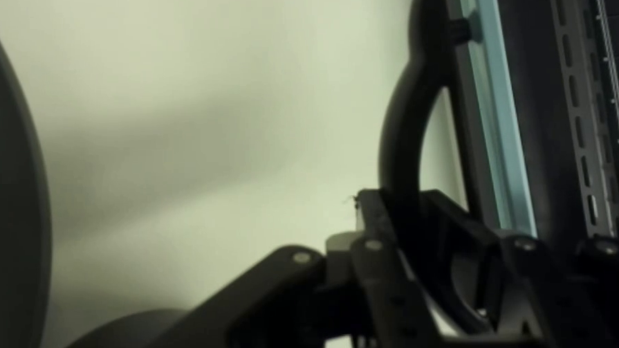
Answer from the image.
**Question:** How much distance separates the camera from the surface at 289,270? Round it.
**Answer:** Roughly 5 in.

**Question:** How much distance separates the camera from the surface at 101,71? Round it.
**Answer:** Roughly 7 in.

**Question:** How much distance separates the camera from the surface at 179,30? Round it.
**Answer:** Roughly 8 in.

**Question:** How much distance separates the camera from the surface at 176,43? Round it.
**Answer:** Roughly 8 in.

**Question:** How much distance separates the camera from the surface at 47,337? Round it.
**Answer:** Roughly 7 in.

